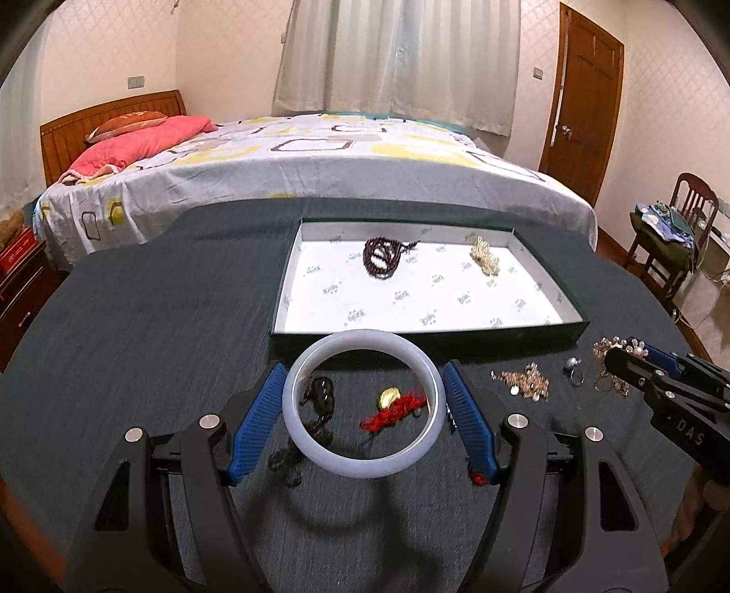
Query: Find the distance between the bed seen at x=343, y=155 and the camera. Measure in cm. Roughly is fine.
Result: 56 centimetres.
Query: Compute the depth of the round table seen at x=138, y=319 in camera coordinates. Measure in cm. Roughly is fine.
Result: 24 centimetres.
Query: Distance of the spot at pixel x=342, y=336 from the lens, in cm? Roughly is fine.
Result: 13 centimetres.
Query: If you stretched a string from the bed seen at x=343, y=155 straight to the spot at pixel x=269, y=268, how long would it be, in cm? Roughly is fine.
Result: 36 centimetres.
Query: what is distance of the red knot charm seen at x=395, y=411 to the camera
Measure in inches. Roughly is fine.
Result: 8 inches.
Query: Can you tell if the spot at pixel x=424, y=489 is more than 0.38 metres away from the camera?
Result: No.
